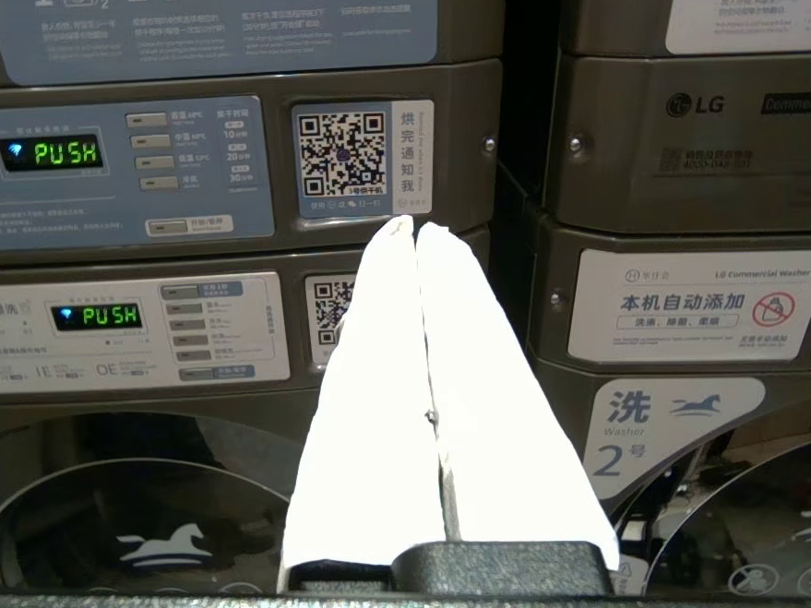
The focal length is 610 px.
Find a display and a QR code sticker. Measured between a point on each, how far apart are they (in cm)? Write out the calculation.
Display: at (45, 152), depth ≈ 42.5 cm
QR code sticker: at (340, 136), depth ≈ 43.3 cm
Difference in the image plane ≈ 20.7 cm
Depth difference = 43.3 - 42.5 = 0.8 cm
Total distance = √(difference in the image plane² + depth difference²) = √(20.7² + 0.8²) = 20.7 cm
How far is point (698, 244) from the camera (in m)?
0.475
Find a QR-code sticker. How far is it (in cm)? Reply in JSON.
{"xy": [327, 288], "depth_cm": 49.0}
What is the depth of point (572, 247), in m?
0.496
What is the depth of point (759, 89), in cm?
41.6
